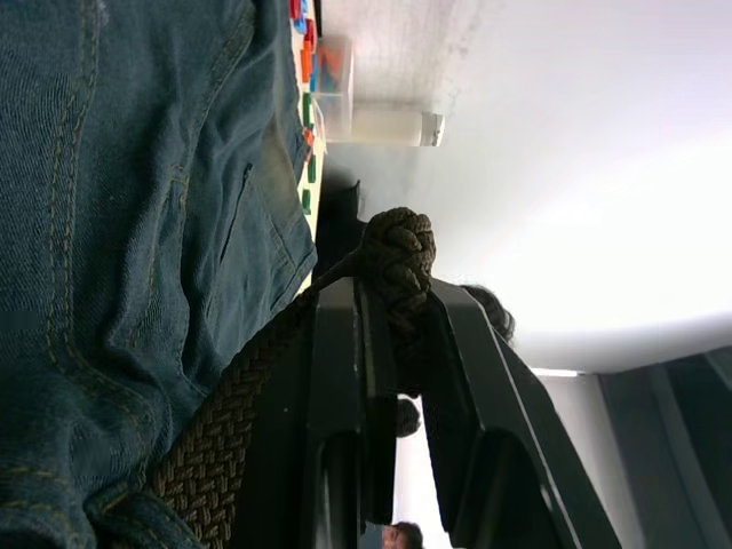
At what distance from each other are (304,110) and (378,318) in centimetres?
57.7

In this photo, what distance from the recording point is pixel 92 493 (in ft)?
0.402

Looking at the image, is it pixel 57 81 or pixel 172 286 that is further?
pixel 172 286

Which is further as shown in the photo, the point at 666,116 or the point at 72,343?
the point at 666,116

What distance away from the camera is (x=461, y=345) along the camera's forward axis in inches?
2.73

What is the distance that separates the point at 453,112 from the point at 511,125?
118 mm

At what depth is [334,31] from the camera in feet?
2.274

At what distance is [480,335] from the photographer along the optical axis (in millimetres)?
72

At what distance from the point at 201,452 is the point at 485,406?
74 mm

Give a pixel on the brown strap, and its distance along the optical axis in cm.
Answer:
(397, 259), 9.0 cm

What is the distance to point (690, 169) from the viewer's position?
925 mm

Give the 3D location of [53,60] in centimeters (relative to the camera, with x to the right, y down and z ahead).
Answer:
(-8.1, -5.6, 11.6)

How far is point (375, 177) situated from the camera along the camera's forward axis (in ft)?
3.329

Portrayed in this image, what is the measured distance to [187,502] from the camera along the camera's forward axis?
3.87 inches

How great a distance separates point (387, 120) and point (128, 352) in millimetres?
729

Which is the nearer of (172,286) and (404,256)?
(404,256)

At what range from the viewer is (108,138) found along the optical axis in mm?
143

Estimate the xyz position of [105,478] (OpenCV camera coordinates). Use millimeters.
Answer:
(-75, 61, 130)
